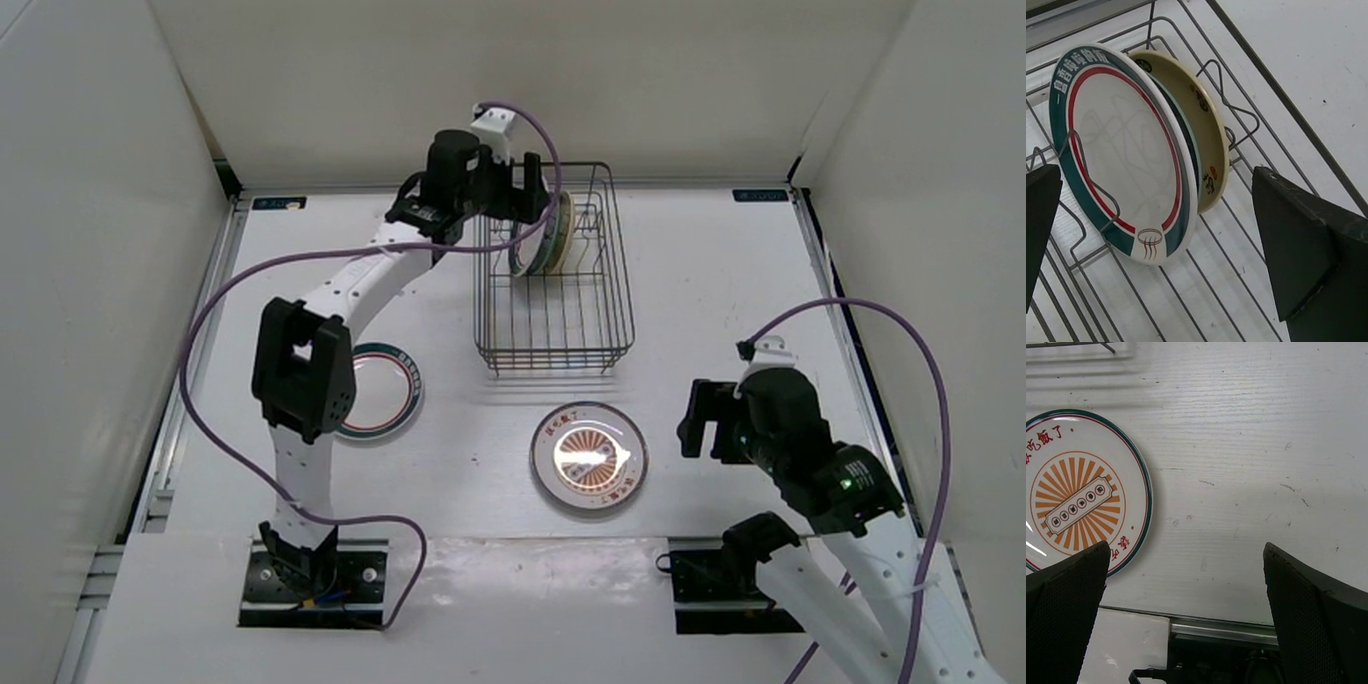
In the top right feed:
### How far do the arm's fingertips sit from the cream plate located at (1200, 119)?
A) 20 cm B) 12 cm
B) 12 cm

